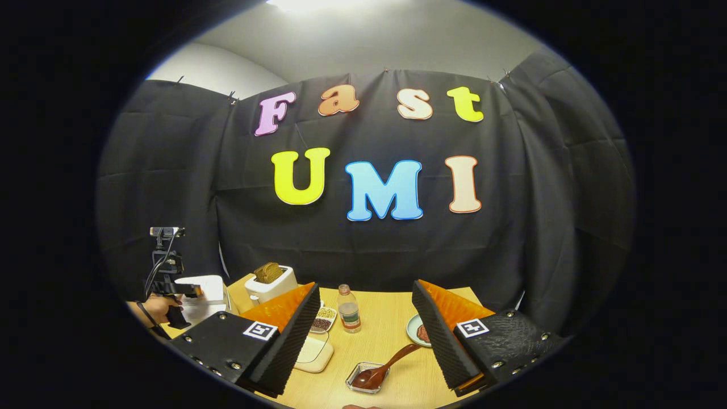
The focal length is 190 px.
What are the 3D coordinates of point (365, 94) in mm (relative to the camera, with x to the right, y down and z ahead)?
(6, -720, 836)

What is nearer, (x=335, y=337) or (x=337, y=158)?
(x=335, y=337)

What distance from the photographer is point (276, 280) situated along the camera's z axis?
0.54m

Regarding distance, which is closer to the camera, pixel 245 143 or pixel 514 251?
pixel 514 251

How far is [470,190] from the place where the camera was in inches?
29.45

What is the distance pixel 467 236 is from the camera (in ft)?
2.44

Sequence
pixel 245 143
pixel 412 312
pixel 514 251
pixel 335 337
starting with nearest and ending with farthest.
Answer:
pixel 335 337 < pixel 412 312 < pixel 514 251 < pixel 245 143

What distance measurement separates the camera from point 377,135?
2.705 feet

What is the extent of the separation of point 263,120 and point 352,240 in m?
0.93

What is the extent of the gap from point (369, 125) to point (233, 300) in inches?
45.19

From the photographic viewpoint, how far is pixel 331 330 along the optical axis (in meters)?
0.47

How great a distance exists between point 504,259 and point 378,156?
0.86m

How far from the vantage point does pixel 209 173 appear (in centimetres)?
75.6

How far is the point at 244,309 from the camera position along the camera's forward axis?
0.51m

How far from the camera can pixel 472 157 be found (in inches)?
29.52

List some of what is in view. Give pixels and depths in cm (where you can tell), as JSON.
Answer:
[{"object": "toaster", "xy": [272, 284], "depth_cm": 51.2}, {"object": "small clear tray", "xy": [363, 378]}, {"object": "rice cooker", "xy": [213, 286]}, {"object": "plate", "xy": [417, 330], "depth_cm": 43.5}, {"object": "small bottle", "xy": [349, 309], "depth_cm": 44.2}]

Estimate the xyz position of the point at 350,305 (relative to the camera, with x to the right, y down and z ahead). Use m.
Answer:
(-0.039, 0.312, 0.446)

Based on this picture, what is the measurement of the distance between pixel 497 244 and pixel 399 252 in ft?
1.65
